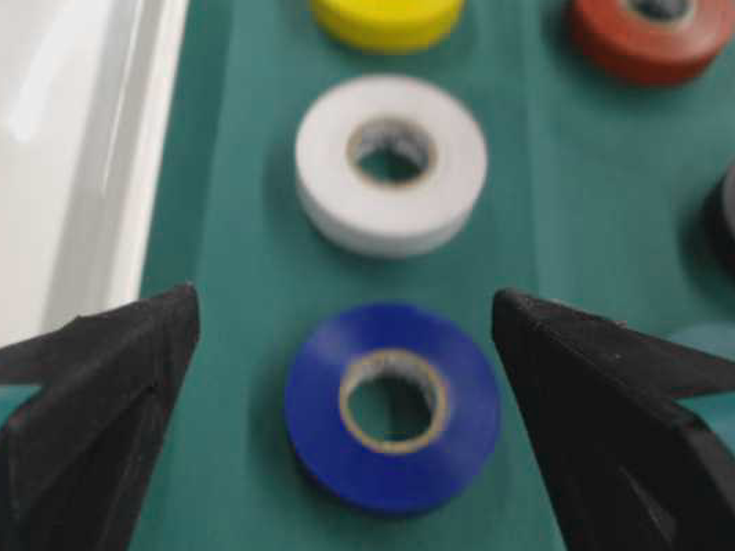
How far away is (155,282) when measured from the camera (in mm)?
333

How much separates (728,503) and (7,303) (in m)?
0.287

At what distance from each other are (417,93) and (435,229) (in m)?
0.065

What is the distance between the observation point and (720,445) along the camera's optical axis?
0.091 m

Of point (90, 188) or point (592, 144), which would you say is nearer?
point (90, 188)

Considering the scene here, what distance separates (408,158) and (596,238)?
0.084 m

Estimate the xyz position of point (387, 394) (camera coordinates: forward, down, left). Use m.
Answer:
(0.323, 0.043, -0.007)

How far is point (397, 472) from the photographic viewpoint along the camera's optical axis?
291mm

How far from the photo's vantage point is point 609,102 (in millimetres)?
398

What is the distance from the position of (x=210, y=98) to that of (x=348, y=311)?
124 mm

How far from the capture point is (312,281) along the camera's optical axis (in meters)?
0.341

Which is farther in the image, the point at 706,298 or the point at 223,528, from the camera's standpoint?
the point at 706,298

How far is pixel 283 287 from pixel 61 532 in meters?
0.217

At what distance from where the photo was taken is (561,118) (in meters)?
0.391

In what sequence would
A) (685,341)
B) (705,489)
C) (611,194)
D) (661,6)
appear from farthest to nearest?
(661,6) > (611,194) > (685,341) > (705,489)

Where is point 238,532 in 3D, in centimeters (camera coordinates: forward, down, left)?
(29.4, 8.6, 4.3)

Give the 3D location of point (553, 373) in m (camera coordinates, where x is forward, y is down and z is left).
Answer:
(0.140, 0.015, -0.029)

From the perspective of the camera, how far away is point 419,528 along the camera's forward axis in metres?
0.301

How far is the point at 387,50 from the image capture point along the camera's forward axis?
0.399m

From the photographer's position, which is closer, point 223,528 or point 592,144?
point 223,528

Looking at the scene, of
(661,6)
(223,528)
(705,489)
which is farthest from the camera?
(661,6)

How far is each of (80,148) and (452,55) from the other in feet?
0.557

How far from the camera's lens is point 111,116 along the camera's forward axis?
364mm
